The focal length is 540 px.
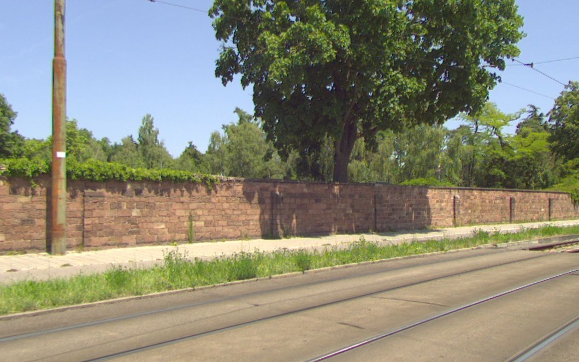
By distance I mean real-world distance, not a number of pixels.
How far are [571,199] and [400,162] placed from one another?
24.5 metres

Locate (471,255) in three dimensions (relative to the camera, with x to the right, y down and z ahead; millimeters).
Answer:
(4989, 1964, 14882)

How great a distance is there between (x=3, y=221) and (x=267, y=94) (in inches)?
420

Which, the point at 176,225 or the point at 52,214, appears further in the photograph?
the point at 176,225

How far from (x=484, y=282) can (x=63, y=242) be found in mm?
9483

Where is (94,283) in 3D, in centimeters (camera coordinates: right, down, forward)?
(-310, 157, 857)

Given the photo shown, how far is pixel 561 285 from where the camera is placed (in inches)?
374

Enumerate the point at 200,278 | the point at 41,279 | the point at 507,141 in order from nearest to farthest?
the point at 41,279 < the point at 200,278 < the point at 507,141

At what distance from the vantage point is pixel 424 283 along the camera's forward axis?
9.62 m

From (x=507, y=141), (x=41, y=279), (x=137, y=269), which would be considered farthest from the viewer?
(x=507, y=141)

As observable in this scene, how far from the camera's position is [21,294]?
293 inches

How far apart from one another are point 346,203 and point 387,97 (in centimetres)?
438

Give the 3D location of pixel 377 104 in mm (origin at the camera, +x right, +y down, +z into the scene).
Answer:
(3317, -2776, 20556)

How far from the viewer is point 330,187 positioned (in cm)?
2113

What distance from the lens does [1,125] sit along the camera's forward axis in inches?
1941

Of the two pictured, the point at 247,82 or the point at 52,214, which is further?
the point at 247,82

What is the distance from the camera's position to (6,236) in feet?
41.6

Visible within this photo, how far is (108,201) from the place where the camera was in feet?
47.8

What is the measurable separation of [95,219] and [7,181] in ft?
7.59

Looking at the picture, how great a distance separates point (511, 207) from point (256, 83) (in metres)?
20.4

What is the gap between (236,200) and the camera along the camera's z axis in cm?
1776

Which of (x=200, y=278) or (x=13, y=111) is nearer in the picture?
(x=200, y=278)

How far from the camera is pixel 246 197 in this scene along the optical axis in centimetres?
1812
